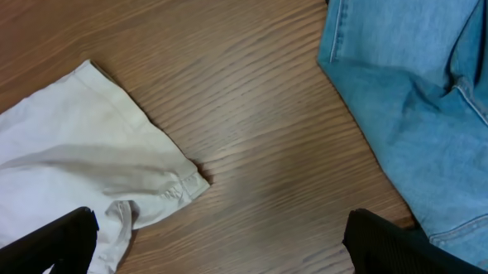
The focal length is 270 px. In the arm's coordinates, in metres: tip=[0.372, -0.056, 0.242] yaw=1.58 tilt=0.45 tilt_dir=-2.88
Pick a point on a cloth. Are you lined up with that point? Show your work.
Cloth: at (73, 152)
Going straight down, the gripper lands at: (245, 151)
Error right in the picture ≈ -0.244 m
Error up in the picture ≈ -0.007 m
Picture right, in the arm's axes = (cos(yaw), sin(yaw)) = (cos(1.58), sin(1.58)) = (-0.009, 1.000)
Picture up, in the arm's axes = (-sin(yaw), cos(yaw)) = (-1.000, -0.009)
Move = error right · picture right + error up · picture up = -0.244 · (-0.009, 1.000) + (-0.007) · (-1.000, -0.009) = (0.009, -0.244) m
Goal = tip + move = (0.372, -0.056) + (0.009, -0.244) = (0.381, -0.300) m
Length of the move = √(0.009² + (-0.244)²) = 0.244 m
Lined up (within 0.02 m)? 0.244 ≥ 0.02, so no
